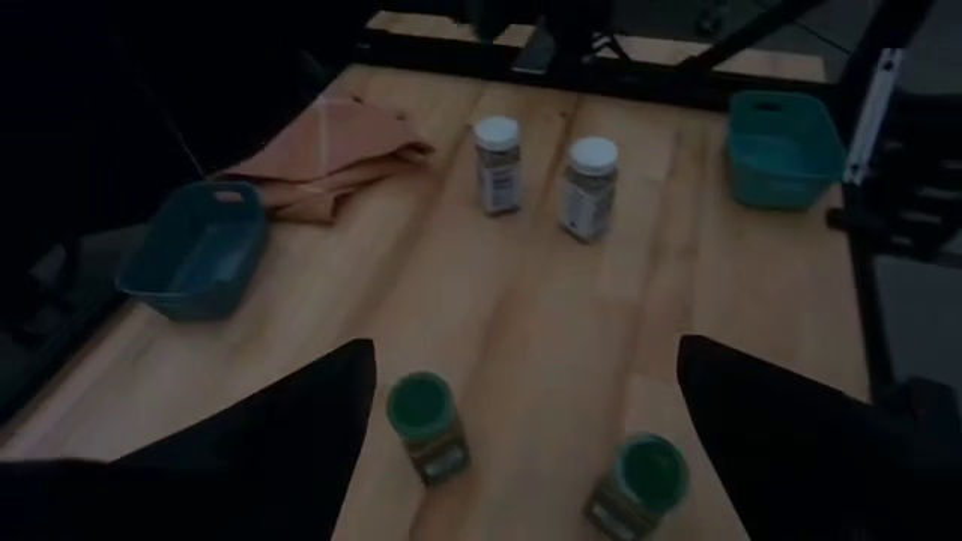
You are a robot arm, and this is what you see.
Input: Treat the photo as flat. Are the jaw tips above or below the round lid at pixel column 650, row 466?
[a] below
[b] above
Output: [b]
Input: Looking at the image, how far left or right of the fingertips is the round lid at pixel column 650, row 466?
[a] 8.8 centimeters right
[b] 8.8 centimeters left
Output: [a]
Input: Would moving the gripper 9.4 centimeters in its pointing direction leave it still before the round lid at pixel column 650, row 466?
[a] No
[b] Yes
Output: [b]
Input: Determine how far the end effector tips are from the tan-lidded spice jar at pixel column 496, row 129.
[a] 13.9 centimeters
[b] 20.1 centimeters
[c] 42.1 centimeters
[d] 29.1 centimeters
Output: [c]
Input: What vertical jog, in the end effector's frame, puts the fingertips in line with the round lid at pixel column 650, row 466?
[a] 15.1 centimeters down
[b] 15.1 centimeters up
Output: [a]
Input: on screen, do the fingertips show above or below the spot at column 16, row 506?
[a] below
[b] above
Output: [b]
